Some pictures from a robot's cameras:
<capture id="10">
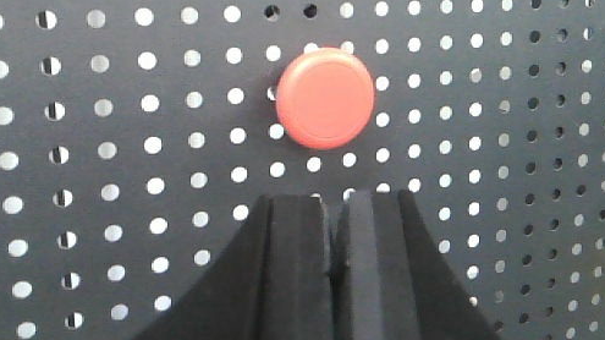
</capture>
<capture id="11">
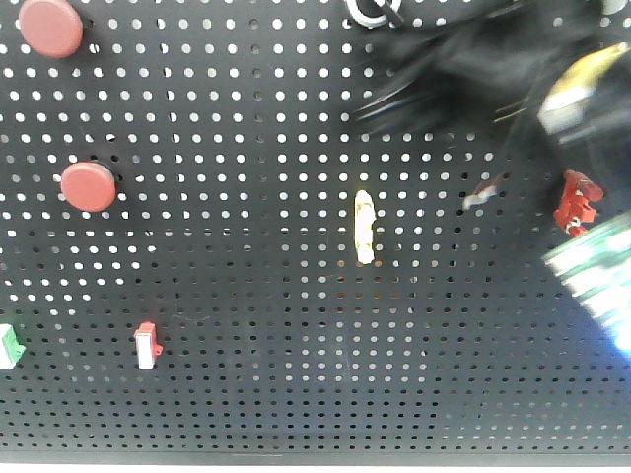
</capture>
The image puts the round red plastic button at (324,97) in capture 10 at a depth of 8.9 inches.
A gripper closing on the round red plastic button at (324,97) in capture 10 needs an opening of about 1.5 inches.
